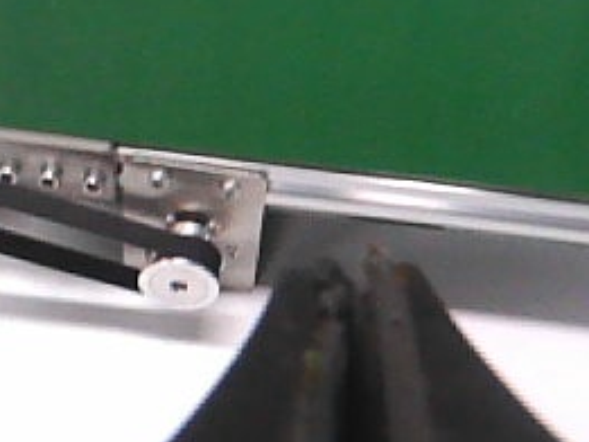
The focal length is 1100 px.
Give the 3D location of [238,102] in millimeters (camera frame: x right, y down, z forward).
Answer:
(-20, -42, 394)

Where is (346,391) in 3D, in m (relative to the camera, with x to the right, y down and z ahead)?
(0.005, 0.016, 0.110)

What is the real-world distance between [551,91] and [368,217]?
0.286 feet

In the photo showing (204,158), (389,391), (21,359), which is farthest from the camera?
(21,359)

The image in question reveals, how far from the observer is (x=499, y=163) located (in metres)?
0.383

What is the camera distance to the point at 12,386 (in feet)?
1.299

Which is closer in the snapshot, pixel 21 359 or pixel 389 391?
pixel 389 391

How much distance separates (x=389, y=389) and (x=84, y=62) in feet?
1.069

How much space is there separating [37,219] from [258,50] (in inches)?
3.96

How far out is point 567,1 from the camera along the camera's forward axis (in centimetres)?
44.3

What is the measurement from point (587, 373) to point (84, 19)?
229mm

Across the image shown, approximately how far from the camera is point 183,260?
377mm

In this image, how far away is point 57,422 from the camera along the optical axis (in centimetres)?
38.9

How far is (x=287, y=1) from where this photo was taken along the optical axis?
0.432m

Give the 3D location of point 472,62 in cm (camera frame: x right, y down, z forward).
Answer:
(6.8, -6.0, 41.6)

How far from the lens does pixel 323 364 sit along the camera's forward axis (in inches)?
3.97

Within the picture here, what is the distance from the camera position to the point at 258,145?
1.249 feet

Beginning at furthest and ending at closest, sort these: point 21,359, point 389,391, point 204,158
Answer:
point 21,359 → point 204,158 → point 389,391

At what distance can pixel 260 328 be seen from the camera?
0.108m

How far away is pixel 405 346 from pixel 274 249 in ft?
1.108

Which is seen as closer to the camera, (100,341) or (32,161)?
(32,161)
